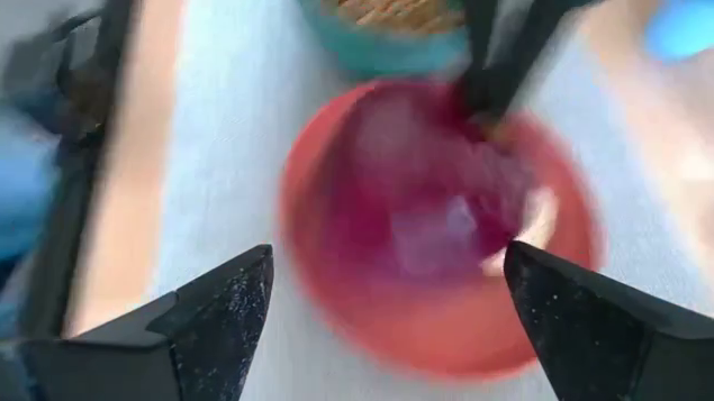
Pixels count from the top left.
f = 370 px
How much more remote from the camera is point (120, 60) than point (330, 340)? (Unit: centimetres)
around 7.4cm
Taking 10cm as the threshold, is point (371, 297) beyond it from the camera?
yes
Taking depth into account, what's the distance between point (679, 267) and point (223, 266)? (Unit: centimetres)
around 31.8cm
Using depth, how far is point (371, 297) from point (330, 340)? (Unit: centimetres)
around 3.7cm
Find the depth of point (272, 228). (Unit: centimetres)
around 24.3cm
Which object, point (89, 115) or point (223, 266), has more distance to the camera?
point (89, 115)
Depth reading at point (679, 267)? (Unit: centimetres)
around 26.0cm
